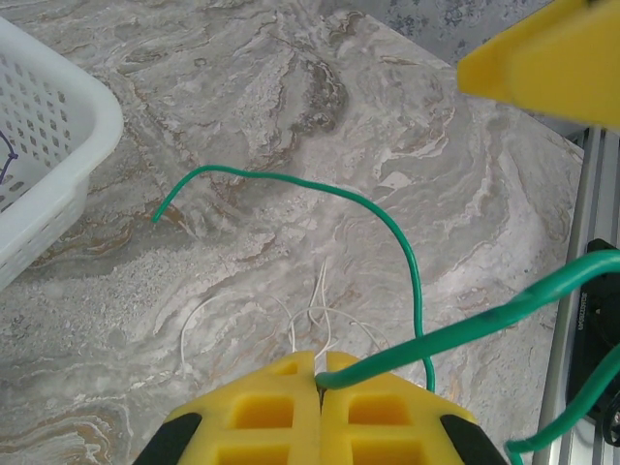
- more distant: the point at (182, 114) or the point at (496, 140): The point at (496, 140).
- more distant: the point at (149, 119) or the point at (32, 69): The point at (149, 119).
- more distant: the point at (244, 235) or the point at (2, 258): The point at (244, 235).
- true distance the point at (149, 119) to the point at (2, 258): 0.207 meters.
